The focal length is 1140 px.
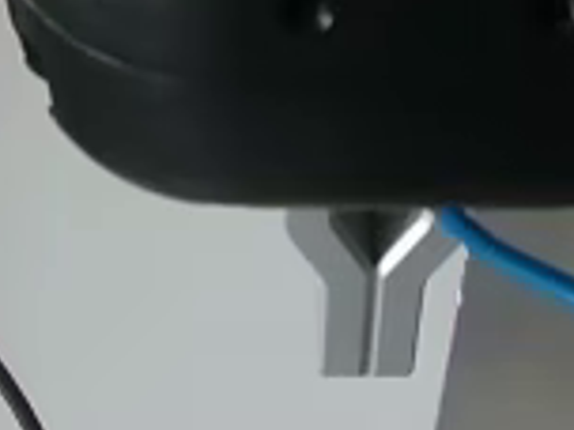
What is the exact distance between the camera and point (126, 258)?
0.385 meters

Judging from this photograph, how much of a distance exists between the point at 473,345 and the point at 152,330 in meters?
0.105

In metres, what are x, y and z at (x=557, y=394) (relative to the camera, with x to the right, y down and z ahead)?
(0.073, 0.049, 0.310)

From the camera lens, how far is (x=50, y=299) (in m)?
0.388

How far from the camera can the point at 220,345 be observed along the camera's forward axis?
1.163 ft

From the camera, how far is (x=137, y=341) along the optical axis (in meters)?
0.367

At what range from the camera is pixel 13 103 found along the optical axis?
44.8 centimetres

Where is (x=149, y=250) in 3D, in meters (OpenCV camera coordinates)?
(-0.046, 0.012, 0.383)

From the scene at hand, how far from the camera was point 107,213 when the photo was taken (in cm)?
39.8

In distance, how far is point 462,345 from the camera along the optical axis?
326mm

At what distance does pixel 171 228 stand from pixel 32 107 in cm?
9.5

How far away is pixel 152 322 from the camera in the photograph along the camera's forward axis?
1.207 ft

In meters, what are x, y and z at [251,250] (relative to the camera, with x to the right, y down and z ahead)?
(-0.012, 0.012, 0.369)

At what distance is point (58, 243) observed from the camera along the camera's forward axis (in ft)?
1.311
